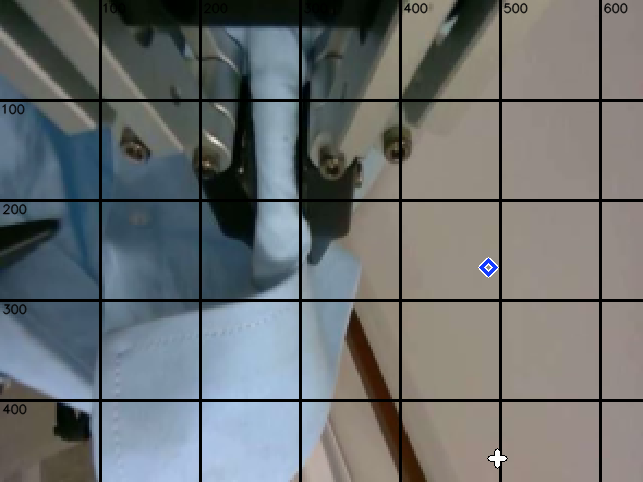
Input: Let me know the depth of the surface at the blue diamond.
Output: 56.3 cm
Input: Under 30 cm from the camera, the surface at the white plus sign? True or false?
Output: false
